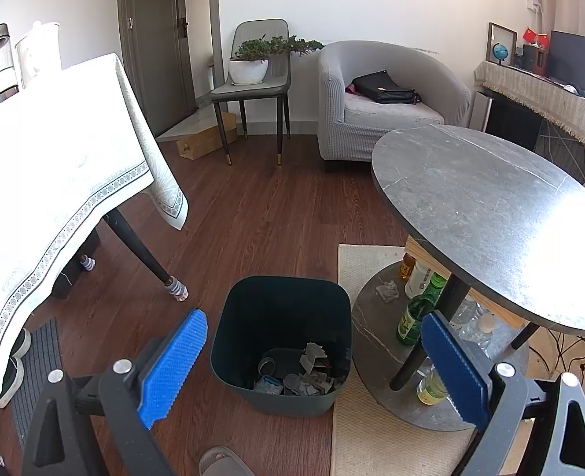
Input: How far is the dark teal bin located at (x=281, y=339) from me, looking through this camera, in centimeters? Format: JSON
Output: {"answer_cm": 64.5}
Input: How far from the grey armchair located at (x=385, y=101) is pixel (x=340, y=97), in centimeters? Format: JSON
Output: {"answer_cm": 28.5}
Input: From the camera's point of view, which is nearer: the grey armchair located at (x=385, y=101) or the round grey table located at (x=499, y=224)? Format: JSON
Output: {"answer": "round grey table"}
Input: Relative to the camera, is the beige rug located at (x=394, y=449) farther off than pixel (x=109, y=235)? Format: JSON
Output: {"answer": false}
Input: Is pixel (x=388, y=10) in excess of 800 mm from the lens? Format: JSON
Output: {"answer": true}
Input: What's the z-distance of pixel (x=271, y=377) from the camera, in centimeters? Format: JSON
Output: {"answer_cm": 58.6}
